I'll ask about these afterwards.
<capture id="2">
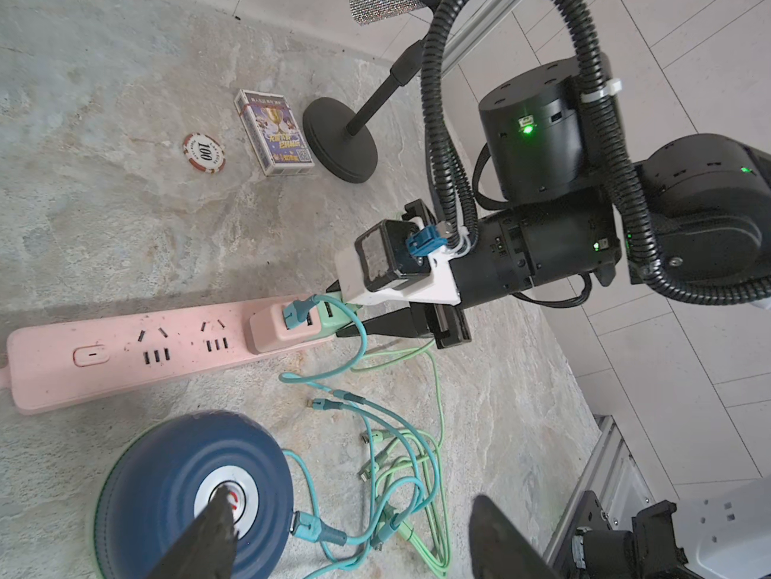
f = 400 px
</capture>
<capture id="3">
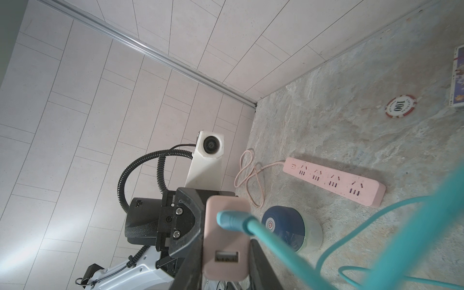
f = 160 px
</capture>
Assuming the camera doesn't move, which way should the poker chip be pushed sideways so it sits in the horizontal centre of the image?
left
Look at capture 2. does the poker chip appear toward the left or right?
left
